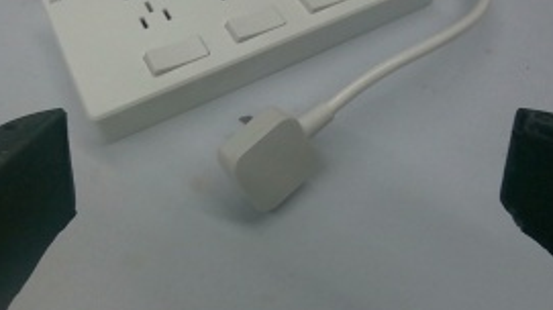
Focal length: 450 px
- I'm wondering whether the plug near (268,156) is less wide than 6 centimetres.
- yes
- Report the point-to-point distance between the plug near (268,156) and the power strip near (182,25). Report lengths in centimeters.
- 8.5 centimetres
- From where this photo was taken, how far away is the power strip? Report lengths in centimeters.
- 22.6 centimetres
